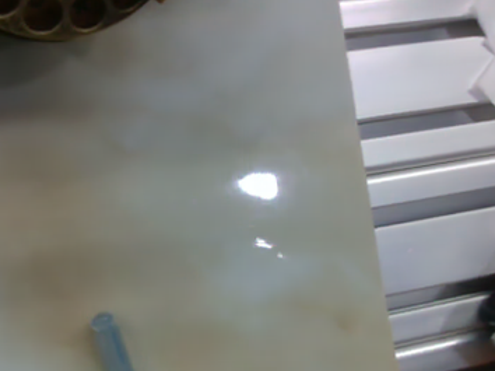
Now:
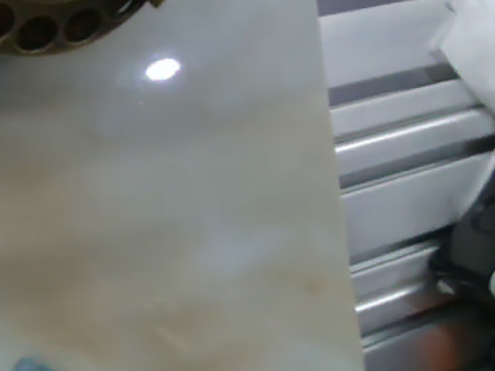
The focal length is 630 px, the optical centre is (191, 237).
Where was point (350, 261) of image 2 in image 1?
[386, 300]
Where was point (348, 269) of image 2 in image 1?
[385, 308]
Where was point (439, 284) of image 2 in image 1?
[493, 338]
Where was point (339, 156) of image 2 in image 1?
[370, 187]
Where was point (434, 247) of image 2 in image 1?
[485, 295]
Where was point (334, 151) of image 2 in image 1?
[365, 182]
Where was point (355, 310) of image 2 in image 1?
[395, 354]
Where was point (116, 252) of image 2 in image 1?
[133, 264]
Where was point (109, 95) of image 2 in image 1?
[135, 112]
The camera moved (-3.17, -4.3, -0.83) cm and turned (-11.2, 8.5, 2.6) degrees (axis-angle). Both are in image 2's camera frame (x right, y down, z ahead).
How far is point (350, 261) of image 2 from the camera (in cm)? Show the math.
In image 1: (386, 300)
Lens distortion: small
With the camera's turn undone = (386, 300) rotated by (11.2, -8.5, -2.6) degrees = (287, 170)
Disparity in y = 170 - 261 = -91 px
Pixels from centre = 170 - 237 = -67 px
Depth = (focal length · move down - pixels from centre · move ahead) / disparity = (630 · (-4.3) - (-67) · (-0.83)) / (-91) = (-2709 - 55.61) / (-91) = -2764.61 / (-91) = 30.4 cm
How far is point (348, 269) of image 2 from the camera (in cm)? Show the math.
In image 1: (385, 308)
Lens distortion: small
With the camera's turn undone = (385, 308) rotated by (11.2, -8.5, -2.6) degrees = (286, 177)
Disparity in y = 177 - 269 = -92 px
Pixels from centre = 177 - 237 = -60 px
Depth = (focal length · move down - pixels from centre · move ahead) / disparity = (630 · (-4.3) - (-60) · (-0.83)) / (-92) = (-2709 - 49.8) / (-92) = -2758.8 / (-92) = 30.0 cm
